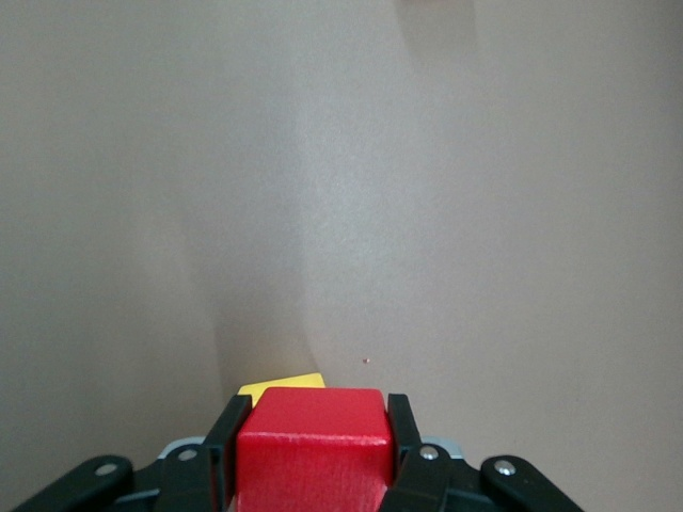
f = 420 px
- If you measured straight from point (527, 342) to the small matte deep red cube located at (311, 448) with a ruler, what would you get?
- 20.1 cm
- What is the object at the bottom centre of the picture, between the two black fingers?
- A red block
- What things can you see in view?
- Red block, yellow object, black gripper fingers, plain grey surface
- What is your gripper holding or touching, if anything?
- A red block
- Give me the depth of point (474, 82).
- 28.2 cm
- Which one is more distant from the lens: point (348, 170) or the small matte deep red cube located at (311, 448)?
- point (348, 170)
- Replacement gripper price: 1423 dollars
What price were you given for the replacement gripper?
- 1423 dollars
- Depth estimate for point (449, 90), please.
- 27.9 cm
